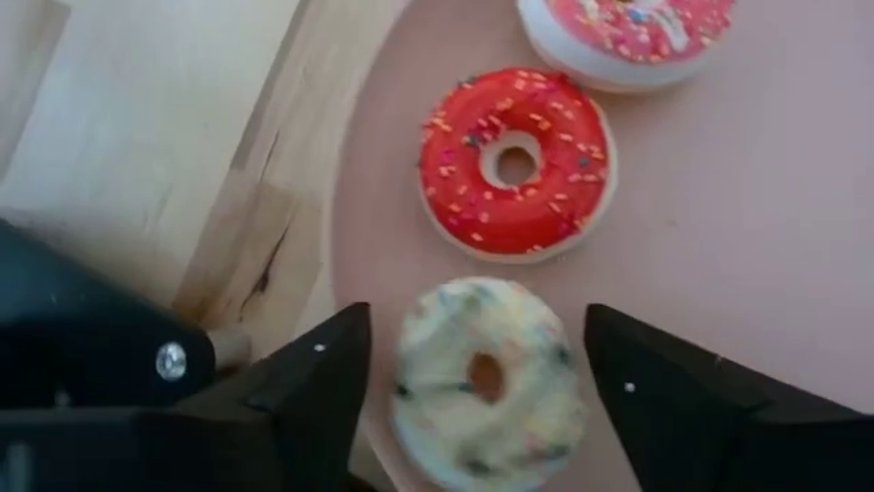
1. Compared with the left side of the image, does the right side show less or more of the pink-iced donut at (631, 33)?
more
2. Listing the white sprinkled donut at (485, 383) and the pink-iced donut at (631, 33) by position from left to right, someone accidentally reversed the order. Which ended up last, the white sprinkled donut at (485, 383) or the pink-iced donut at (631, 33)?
the white sprinkled donut
